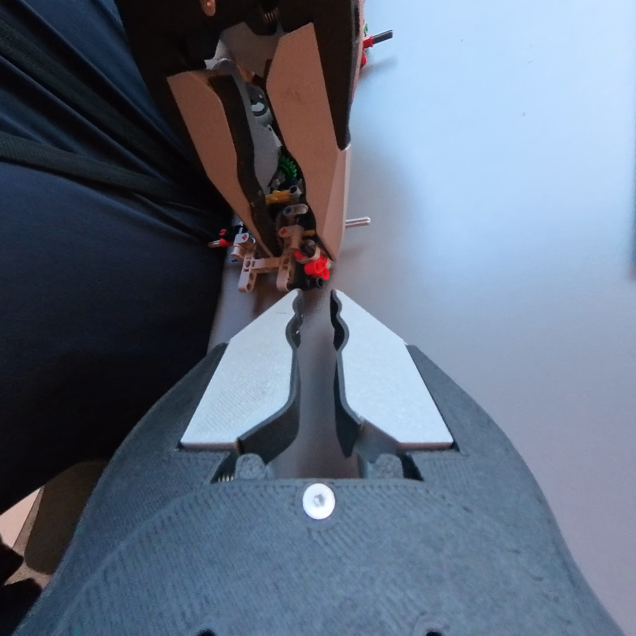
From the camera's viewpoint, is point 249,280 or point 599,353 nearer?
point 599,353

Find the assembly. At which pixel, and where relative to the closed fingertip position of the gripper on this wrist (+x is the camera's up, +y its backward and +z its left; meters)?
(285,261), offset (0.023, -0.022, 0.021)

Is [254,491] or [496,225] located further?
[496,225]

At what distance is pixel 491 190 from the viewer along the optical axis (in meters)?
0.14

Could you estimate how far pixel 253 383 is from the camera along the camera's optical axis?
0.260 feet

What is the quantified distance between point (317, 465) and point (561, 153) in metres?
0.20

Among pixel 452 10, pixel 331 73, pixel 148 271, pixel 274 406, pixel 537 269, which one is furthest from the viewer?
pixel 452 10

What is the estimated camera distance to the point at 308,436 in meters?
0.15

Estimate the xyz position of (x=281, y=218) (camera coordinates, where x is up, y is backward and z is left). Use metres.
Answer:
(0.067, -0.178, 0.025)

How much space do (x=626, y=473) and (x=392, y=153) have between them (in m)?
0.20

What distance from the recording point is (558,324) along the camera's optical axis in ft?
0.37

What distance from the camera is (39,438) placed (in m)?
0.14

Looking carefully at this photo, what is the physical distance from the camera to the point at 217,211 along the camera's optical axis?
0.752ft

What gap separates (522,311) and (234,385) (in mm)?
125

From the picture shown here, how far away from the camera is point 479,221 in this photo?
14.1 centimetres

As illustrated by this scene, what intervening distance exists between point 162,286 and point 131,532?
0.16 meters

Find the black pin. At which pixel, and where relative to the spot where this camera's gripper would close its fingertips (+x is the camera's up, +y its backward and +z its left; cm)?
[315,283], offset (0.7, -0.6, 0.1)

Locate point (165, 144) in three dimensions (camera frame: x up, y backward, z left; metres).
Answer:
(0.121, -0.186, 0.106)

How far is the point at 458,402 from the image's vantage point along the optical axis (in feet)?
0.24

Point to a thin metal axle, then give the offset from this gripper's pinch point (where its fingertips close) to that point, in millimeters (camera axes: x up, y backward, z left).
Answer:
(359,220), offset (46, -12, -26)
